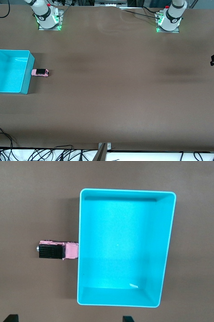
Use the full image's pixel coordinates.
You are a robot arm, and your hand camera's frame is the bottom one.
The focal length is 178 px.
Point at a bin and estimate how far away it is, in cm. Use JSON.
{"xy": [124, 245], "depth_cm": 58.1}
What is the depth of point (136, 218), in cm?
56.1
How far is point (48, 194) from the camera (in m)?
0.550
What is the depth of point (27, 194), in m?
0.551
